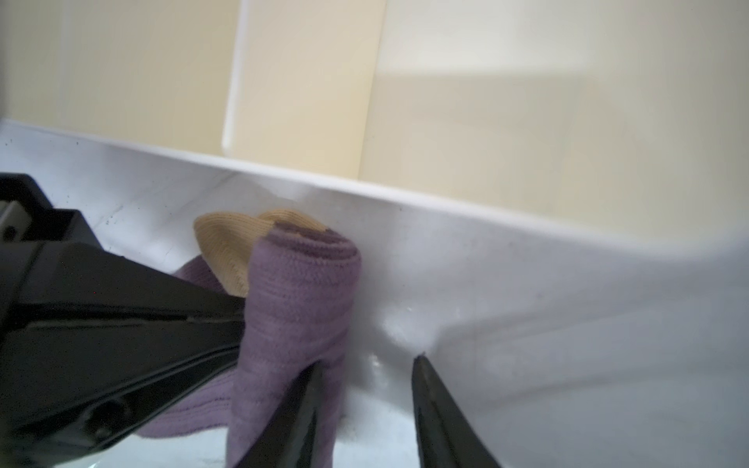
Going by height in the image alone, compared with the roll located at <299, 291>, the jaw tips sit lower.
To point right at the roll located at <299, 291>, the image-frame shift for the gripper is up.
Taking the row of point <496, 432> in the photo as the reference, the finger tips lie above it.
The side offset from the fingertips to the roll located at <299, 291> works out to 20mm to the left.
